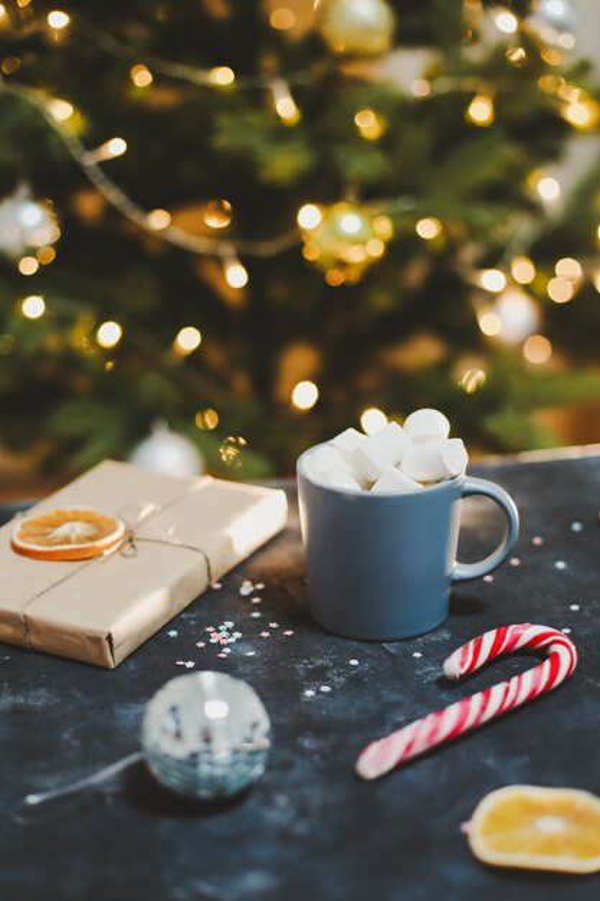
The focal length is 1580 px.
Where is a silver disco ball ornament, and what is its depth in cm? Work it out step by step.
Pixel: (206, 734)
Edges: (143, 726), (269, 744)
Size in the image = √((269 - 143)² + (744 - 726)²) = 127 px
Actual size ≈ 5.8 cm
Depth = focal length · actual size / size in the image = 1580 · 5.8 / 127 = 72.2 cm
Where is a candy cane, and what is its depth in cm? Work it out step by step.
Pixel: (478, 701)
Edges: (360, 773), (564, 635)
Size in the image = √((564 - 360)² + (773 - 635)²) = 246 px
Actual size ≈ 12.1 cm
Depth = focal length · actual size / size in the image = 1580 · 12.1 / 246 = 77.7 cm
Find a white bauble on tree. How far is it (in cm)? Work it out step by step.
Pixel: (167, 452)
Edges: (140, 444), (203, 464)
Size in the image = √((203 - 140)² + (464 - 444)²) = 66 px
Actual size ≈ 6.5 cm
Depth = focal length · actual size / size in the image = 1580 · 6.5 / 66 = 155.6 cm
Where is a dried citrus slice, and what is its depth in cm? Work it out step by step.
Pixel: (66, 534)
Edges: (12, 539), (124, 528)
Size in the image = √((124 - 12)² + (539 - 528)²) = 113 px
Actual size ≈ 6.4 cm
Depth = focal length · actual size / size in the image = 1580 · 6.4 / 113 = 89.5 cm
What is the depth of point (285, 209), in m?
1.665
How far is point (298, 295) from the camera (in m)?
1.712
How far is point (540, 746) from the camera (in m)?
0.758
